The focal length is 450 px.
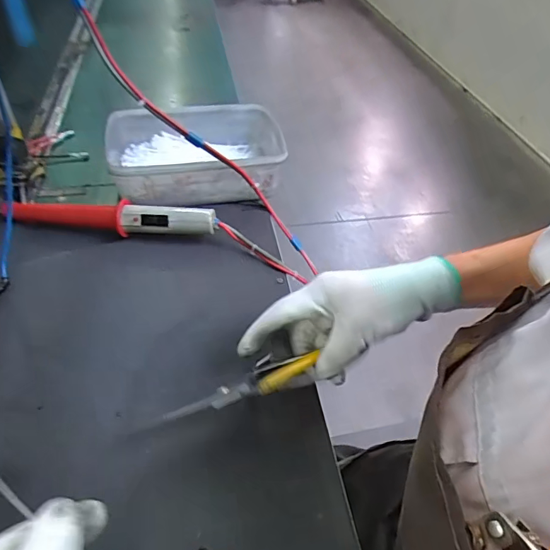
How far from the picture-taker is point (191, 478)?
1.150 feet

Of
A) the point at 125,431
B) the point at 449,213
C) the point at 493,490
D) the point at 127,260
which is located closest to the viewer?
the point at 493,490

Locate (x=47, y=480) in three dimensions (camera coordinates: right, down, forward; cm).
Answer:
(-17.0, 15.3, 33.7)

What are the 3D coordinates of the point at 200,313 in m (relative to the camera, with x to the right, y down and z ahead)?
(-0.075, 0.039, 0.455)

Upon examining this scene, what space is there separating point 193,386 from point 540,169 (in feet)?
6.921

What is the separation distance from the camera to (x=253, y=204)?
1.993 feet

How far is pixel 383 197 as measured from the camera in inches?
76.06

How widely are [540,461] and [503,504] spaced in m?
0.025

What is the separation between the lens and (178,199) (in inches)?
22.79

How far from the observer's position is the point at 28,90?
769 millimetres

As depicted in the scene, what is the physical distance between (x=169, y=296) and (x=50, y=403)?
147 mm

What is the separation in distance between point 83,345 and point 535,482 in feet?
1.243

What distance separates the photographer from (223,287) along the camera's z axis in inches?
19.08

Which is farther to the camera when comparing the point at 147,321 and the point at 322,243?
the point at 322,243

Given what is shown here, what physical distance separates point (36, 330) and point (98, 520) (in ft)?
0.864

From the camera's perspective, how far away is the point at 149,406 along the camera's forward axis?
389 mm

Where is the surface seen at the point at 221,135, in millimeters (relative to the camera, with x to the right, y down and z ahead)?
(-81, -208, 677)

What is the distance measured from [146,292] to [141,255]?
0.215ft

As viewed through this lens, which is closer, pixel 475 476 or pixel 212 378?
pixel 475 476

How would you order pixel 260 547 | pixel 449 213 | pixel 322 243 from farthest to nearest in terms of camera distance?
pixel 449 213 → pixel 322 243 → pixel 260 547

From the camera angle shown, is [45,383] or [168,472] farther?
[45,383]

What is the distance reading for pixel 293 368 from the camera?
1.195ft

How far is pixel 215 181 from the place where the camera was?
1.840 feet
